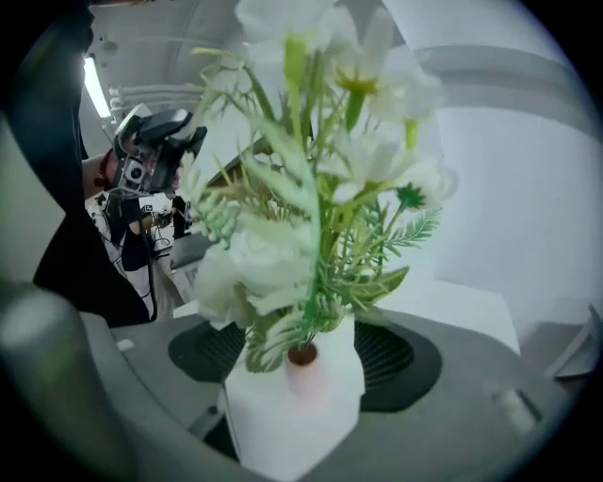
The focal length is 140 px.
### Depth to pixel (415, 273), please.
Approximately 35.7 centimeters.

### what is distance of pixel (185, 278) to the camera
Approximately 77.2 centimeters.

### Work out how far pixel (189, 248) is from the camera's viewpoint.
Approximately 104.7 centimeters.

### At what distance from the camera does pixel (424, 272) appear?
Approximately 34.2 centimeters.

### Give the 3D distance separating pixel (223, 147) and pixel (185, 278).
Approximately 110.9 centimeters.

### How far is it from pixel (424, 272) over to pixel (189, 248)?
Approximately 149.3 centimeters.

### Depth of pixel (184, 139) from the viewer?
Approximately 13.4 centimeters.

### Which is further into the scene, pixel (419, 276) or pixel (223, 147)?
Pixel (223, 147).

